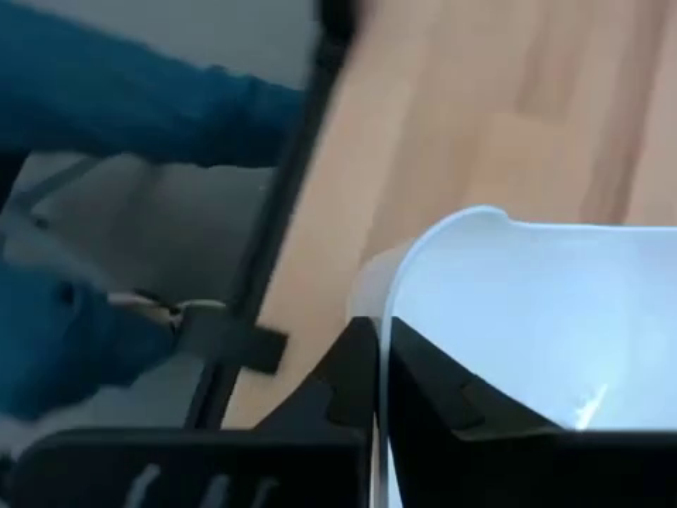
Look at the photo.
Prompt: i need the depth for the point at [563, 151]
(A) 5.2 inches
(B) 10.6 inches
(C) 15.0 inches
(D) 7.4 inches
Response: B

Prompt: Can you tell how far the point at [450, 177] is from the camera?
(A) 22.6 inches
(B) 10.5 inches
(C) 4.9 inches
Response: B

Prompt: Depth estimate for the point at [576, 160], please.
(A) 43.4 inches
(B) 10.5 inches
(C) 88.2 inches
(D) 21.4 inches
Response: B

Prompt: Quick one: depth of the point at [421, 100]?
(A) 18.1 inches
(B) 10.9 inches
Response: B

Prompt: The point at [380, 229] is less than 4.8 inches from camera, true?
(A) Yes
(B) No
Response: B

